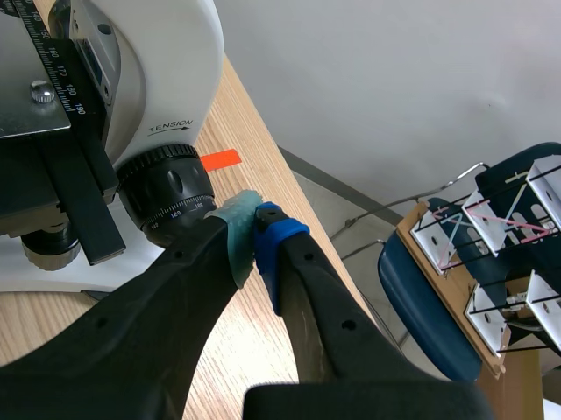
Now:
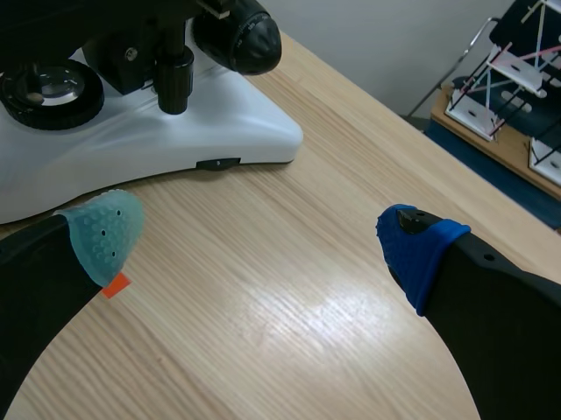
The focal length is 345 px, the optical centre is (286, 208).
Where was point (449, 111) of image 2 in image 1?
[414, 232]
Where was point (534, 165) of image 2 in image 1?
[469, 313]
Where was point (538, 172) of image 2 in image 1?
[470, 321]
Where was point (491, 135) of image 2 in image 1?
[442, 270]
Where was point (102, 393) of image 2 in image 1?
out of view
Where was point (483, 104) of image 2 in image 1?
[448, 235]
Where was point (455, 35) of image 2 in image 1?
[449, 157]
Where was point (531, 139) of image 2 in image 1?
[476, 285]
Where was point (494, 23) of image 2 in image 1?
[484, 168]
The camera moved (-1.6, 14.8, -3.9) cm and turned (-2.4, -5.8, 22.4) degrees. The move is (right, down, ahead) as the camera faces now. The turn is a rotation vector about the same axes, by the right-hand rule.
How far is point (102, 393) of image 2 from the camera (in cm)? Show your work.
Same point in image 1: out of view, so can't triangulate
Estimated depth ≈ 23.4 cm
